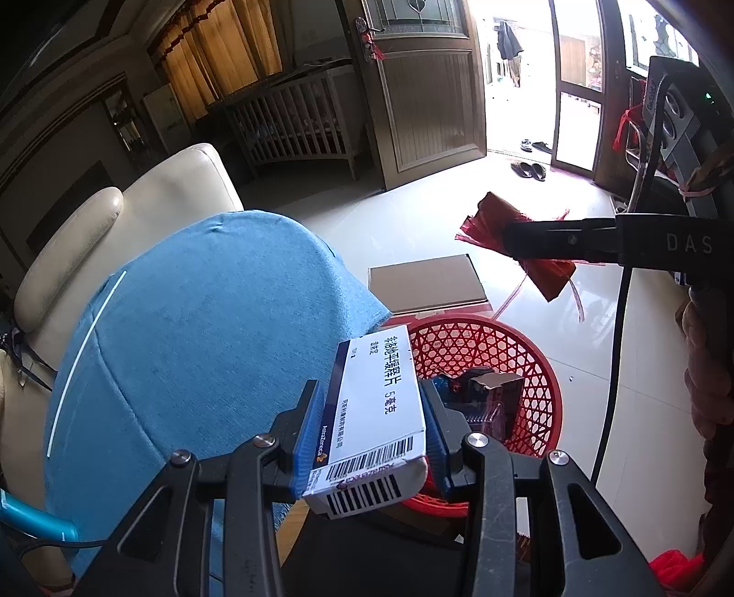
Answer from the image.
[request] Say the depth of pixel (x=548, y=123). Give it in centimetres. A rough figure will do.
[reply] 192
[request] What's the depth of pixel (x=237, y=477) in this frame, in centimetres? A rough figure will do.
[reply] 6
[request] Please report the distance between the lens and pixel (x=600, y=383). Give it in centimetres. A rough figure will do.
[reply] 69
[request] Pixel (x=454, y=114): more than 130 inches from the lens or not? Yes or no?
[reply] No.
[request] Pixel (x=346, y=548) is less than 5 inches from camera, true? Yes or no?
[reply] No.
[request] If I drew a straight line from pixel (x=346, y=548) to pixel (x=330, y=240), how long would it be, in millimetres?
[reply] 1405
